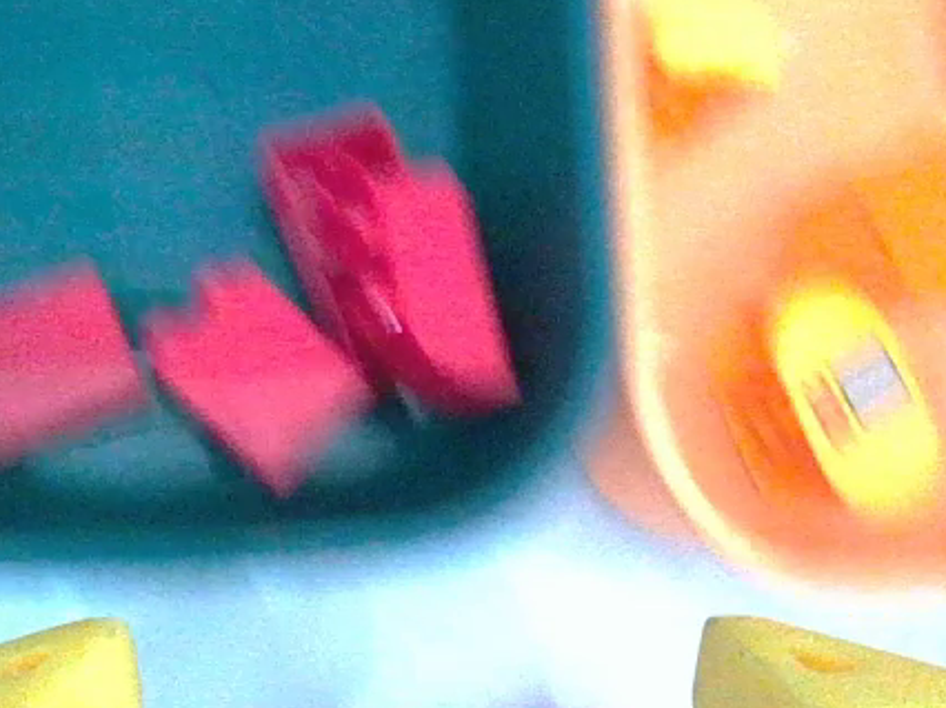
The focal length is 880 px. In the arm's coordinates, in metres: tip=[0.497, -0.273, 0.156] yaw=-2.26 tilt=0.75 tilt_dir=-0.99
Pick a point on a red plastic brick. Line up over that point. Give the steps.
Red plastic brick: pixel (29, 365)
Spot straight below the gripper: (273, 607)
Error right in the picture ≈ -0.059 m
Error up in the picture ≈ 0.054 m
Picture right, in the arm's axes = (cos(yaw), sin(yaw)) = (cos(-2.26), sin(-2.26)) = (-0.636, -0.772)
Picture up, in the arm's axes = (-sin(yaw), cos(yaw)) = (0.772, -0.636)
Move = error right * picture right + error up * picture up = -0.059 * (-0.636, -0.772) + 0.054 * (0.772, -0.636) = (0.079, 0.011) m
Goal = tip + move = (0.497, -0.273) + (0.079, 0.011) = (0.576, -0.262) m
Length of the move = sqrt(0.079^2 + 0.011^2) = 0.080 m
Already lined up (within 0.02 m)? 0.080 >= 0.02, so no
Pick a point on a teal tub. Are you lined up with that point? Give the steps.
Teal tub: pixel (18, 23)
Spot straight below the gripper: (273, 607)
Error right in the picture ≈ -0.072 m
Error up in the picture ≈ 0.148 m
Picture right, in the arm's axes = (cos(yaw), sin(yaw)) = (cos(-2.26), sin(-2.26)) = (-0.636, -0.772)
Picture up, in the arm's axes = (-sin(yaw), cos(yaw)) = (0.772, -0.636)
Move = error right * picture right + error up * picture up = -0.072 * (-0.636, -0.772) + 0.148 * (0.772, -0.636) = (0.160, -0.039) m
Goal = tip + move = (0.497, -0.273) + (0.160, -0.039) = (0.657, -0.312) m
Length of the move = sqrt(0.160^2 + (-0.039)^2) = 0.165 m
Lined up (within 0.02 m)? 0.165 >= 0.02, so no
